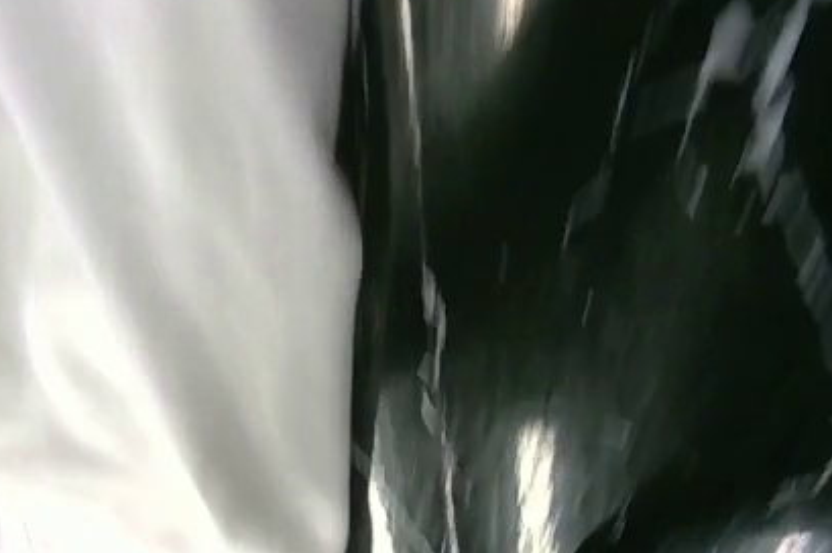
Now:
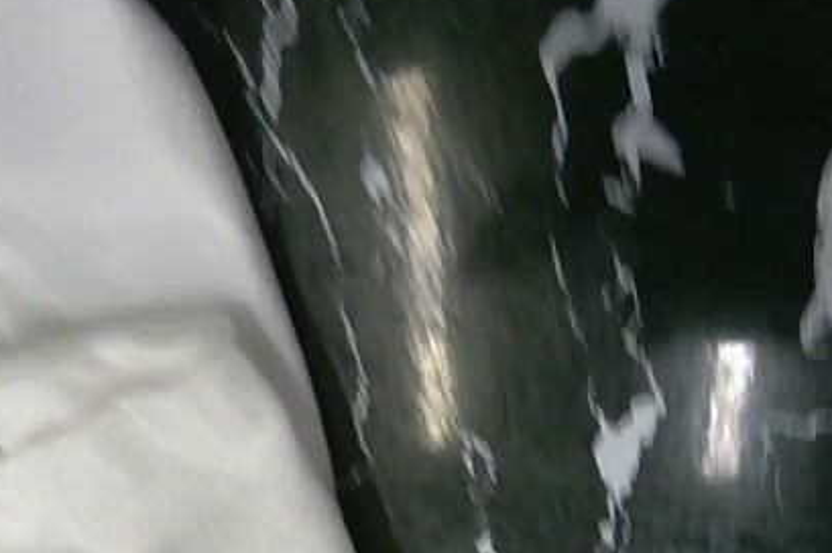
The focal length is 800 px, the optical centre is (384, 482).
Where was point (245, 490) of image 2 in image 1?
out of view
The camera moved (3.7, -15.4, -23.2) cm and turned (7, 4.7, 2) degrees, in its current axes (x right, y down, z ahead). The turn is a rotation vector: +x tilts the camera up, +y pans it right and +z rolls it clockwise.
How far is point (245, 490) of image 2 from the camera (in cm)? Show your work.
In image 1: out of view, so can't triangulate
Estimated depth ≈ 22.8 cm
